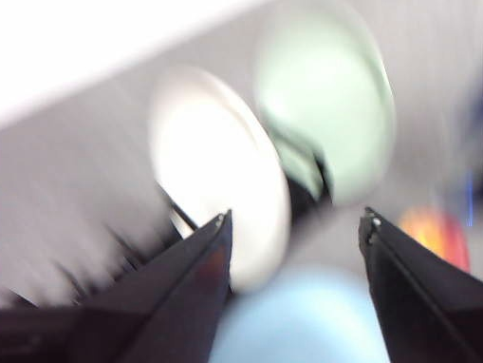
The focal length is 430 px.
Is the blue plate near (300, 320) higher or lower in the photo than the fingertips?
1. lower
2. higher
1
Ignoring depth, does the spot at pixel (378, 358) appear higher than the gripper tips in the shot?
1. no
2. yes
1
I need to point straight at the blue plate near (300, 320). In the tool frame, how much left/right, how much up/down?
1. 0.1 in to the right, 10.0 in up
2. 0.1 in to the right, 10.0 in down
2
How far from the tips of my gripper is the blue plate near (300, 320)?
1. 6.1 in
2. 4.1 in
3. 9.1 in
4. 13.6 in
4
